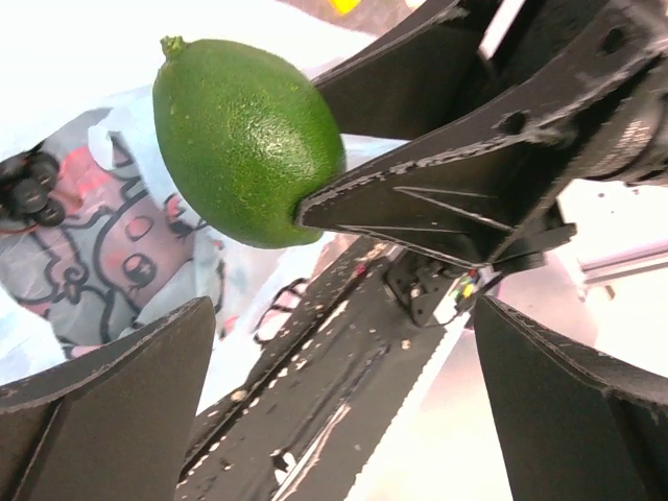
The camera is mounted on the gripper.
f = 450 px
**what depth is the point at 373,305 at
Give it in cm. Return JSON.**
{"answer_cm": 44}

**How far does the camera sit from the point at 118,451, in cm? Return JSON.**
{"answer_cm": 9}

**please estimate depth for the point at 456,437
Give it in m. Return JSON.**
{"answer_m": 0.46}

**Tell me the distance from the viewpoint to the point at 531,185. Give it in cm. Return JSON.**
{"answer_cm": 16}

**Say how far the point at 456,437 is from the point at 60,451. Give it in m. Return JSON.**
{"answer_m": 0.45}

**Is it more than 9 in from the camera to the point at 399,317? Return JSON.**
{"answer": true}

